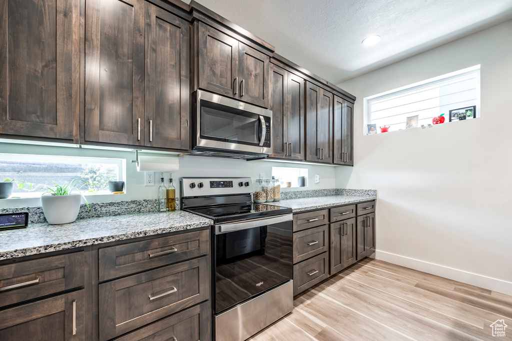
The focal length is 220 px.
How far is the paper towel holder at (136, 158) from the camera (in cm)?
172.2
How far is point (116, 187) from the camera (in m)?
1.61
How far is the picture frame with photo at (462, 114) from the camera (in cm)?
257.2
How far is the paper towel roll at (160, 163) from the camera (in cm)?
168.0
